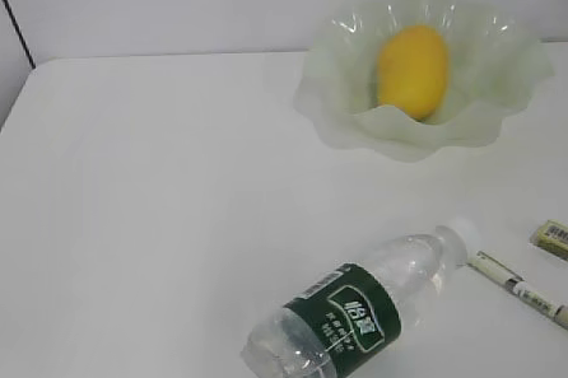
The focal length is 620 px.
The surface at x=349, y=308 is 55 mm above the work surface.
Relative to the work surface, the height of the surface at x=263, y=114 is 0 mm.
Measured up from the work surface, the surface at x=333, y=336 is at 52 mm.
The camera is 349 mm above the work surface.
